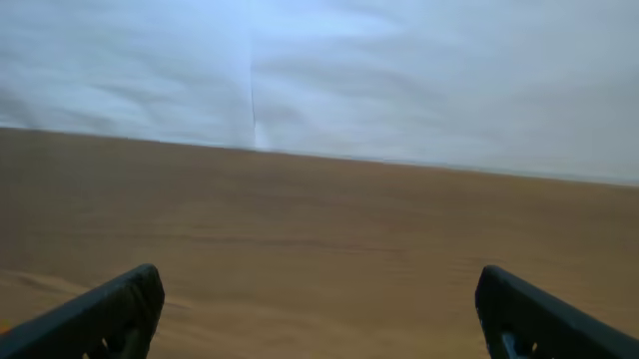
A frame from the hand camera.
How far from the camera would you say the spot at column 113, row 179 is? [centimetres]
About 56.0 cm.
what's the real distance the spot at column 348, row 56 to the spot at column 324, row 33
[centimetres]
About 5.5 cm.
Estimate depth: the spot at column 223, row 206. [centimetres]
About 49.5 cm.
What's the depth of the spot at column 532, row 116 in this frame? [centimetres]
About 56.1 cm.
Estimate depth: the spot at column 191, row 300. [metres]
About 0.339 m.
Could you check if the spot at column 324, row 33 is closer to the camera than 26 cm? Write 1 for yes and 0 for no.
0
